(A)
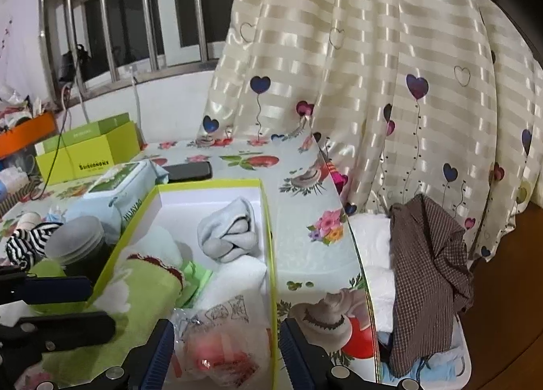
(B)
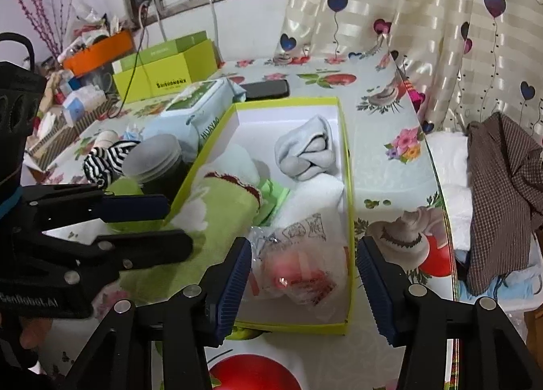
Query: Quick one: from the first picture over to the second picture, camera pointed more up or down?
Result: down
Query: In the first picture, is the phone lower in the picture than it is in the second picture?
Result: yes
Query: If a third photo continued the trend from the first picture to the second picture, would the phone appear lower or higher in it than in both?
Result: higher
